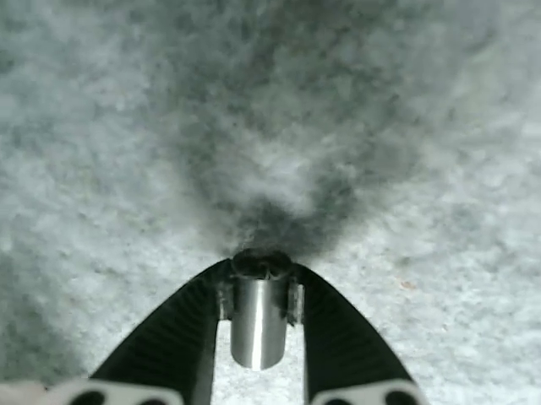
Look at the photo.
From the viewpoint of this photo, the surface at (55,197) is 13.4 cm away.
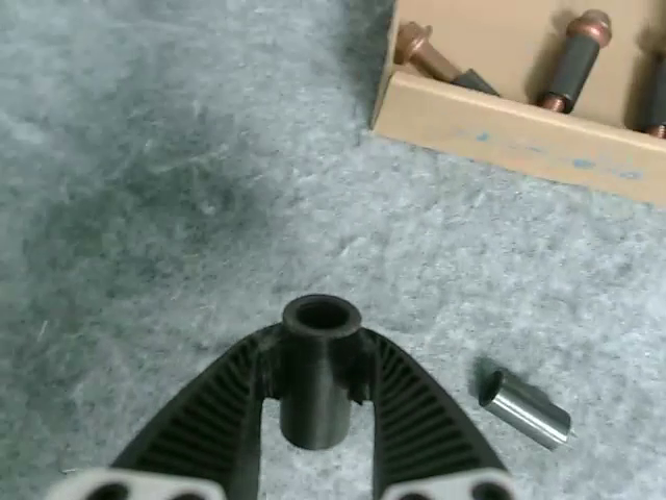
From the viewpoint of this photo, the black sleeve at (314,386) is 10.7 cm away.
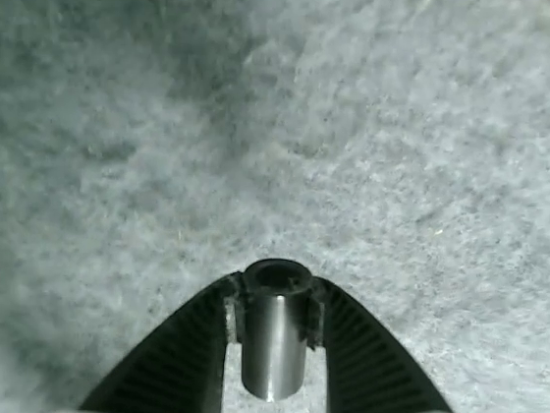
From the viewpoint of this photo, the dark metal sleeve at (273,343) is 11.4 cm away.
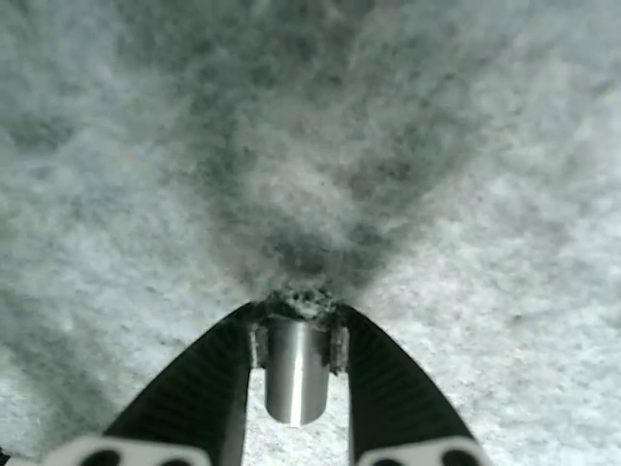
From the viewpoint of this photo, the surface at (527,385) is 13.6 cm away.
